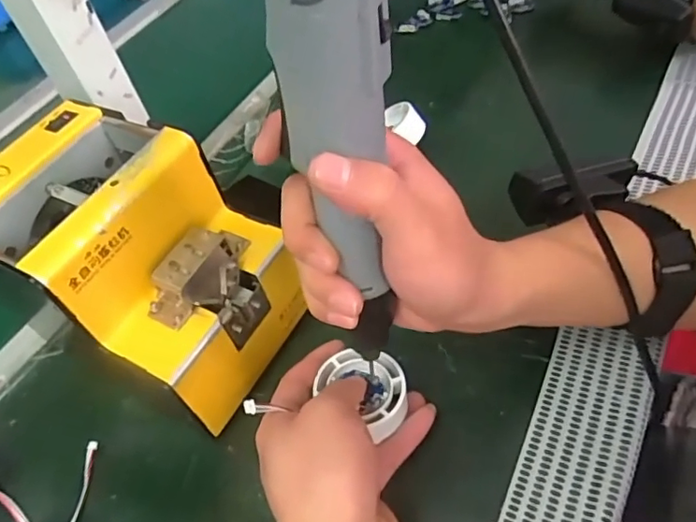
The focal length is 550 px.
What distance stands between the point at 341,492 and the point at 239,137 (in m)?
0.406

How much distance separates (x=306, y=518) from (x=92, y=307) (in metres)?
0.168

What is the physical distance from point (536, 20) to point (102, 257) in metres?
0.555

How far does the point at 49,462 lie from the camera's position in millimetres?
370

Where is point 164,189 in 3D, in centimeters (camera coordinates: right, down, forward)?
(-10.9, -4.2, 32.5)

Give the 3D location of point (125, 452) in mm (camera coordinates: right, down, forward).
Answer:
(-148, 128, 364)

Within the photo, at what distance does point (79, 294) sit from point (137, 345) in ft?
0.149

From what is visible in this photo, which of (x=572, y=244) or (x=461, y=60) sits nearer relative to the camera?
(x=572, y=244)

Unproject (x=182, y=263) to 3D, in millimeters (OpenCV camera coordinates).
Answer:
(-98, 1, 323)

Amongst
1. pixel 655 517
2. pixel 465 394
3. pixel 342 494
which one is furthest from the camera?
pixel 655 517

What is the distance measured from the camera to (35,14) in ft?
1.223

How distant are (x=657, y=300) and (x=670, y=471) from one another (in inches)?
11.78

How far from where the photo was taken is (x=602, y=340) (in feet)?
1.084

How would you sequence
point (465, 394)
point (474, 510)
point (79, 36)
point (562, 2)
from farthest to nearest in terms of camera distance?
point (562, 2)
point (79, 36)
point (465, 394)
point (474, 510)

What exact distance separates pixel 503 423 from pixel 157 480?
0.715 ft

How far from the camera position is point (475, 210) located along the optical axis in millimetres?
633

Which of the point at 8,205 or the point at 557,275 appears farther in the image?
the point at 8,205

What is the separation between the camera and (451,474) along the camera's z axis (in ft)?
1.064

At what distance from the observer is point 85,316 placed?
30.4 cm

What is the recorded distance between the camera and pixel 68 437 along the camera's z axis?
0.379 metres

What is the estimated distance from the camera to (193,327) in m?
0.322

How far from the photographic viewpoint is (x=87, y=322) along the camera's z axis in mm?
307
